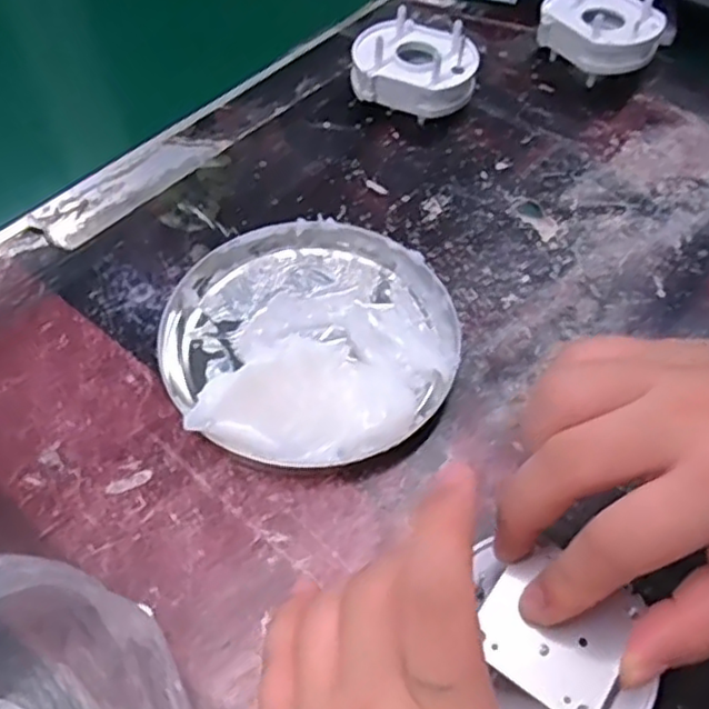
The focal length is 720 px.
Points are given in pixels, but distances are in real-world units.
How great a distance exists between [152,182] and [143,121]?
61.9 cm

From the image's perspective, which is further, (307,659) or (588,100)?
(588,100)

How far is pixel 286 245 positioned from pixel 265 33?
649 millimetres

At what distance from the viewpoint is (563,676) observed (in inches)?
8.21

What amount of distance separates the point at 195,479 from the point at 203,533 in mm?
24

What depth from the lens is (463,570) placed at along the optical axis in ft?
0.59

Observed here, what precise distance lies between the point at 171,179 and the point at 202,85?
607 mm

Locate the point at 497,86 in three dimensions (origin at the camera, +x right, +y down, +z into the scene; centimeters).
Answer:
(8.8, -16.5, 44.3)

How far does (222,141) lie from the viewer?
404 mm

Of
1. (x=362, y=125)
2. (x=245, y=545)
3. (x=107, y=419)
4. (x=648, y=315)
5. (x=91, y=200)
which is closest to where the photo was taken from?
(x=245, y=545)

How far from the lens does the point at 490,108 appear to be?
1.413ft

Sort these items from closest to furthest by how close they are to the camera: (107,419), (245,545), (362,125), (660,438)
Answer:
(660,438) → (245,545) → (107,419) → (362,125)

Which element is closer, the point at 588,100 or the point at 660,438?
the point at 660,438

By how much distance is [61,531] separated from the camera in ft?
0.90

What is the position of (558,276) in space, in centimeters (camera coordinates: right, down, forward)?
(10.0, -3.9, 35.4)

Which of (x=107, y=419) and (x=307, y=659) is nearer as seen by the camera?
(x=307, y=659)

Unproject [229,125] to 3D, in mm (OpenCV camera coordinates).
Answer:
(-71, -131, 411)

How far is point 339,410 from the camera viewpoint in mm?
286

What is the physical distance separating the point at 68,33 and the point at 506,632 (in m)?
0.85

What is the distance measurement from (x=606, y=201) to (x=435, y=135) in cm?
10.4

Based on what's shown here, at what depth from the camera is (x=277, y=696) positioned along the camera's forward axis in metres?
0.20

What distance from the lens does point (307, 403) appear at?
11.22 inches

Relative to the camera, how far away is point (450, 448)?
0.30 m
